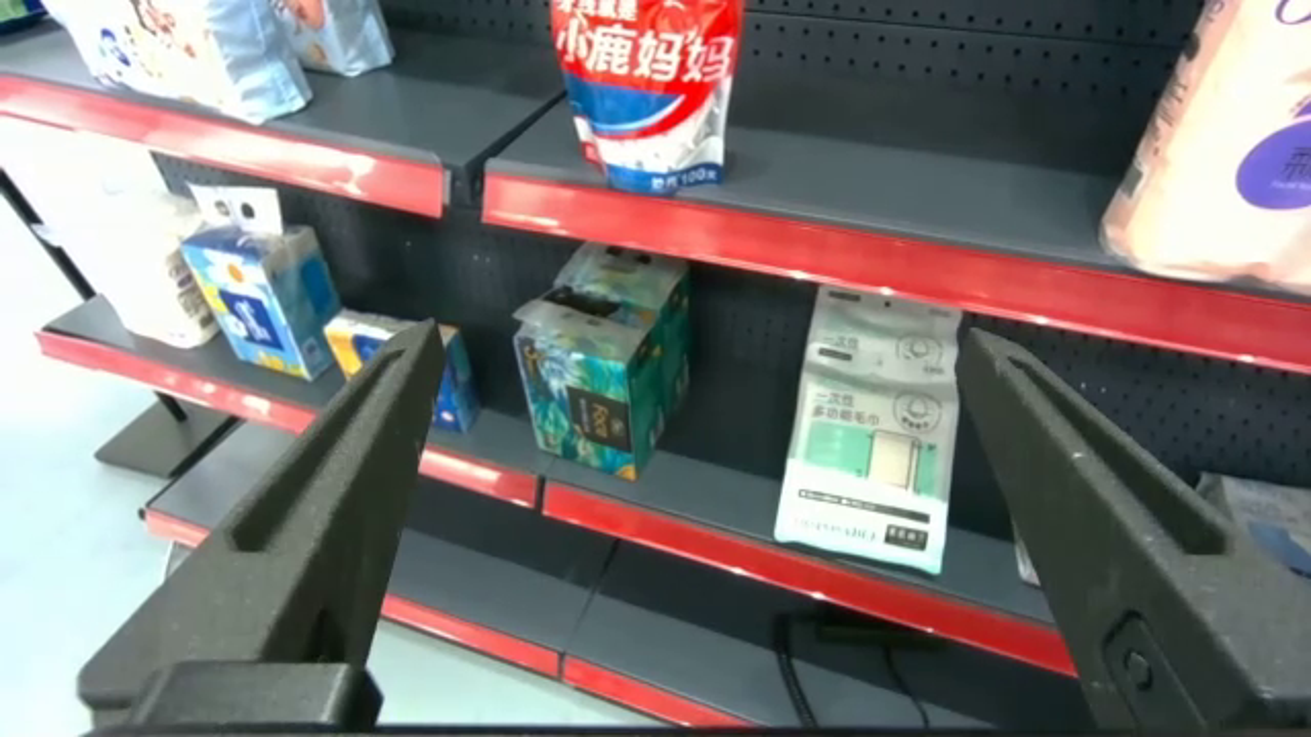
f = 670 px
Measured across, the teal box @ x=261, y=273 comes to 15 centimetres.
